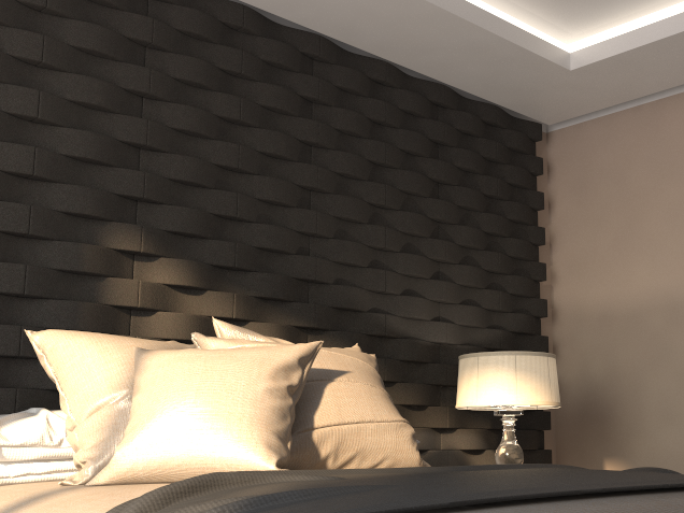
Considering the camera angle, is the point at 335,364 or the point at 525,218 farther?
the point at 525,218

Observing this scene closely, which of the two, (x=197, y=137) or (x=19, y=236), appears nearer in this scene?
(x=19, y=236)

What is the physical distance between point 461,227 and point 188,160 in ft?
5.09

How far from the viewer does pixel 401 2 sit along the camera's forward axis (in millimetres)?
3890

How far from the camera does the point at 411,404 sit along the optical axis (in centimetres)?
425

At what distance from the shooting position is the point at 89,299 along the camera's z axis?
3358 millimetres

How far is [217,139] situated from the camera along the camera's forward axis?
3794 millimetres

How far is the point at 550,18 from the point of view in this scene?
438 centimetres

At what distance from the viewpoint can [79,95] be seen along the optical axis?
3.42m

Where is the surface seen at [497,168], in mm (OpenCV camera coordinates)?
(823, -468, 4957)

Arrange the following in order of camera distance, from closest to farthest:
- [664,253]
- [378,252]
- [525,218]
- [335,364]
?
[335,364] < [378,252] < [664,253] < [525,218]

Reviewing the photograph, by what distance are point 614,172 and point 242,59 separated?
2181 mm

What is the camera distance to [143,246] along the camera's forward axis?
348cm

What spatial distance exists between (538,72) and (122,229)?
2.20 m

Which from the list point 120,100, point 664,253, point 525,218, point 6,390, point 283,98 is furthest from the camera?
point 525,218

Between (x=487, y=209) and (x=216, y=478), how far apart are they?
10.6ft

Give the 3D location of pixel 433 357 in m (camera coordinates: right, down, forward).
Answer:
(0.43, 0.48, 4.43)

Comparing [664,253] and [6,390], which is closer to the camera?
[6,390]

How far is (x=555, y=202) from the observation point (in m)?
5.27

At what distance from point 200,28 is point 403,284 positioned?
1435 mm

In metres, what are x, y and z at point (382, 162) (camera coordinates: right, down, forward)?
(0.19, -0.43, 4.36)

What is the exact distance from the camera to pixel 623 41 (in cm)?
429

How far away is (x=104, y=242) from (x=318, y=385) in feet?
3.74
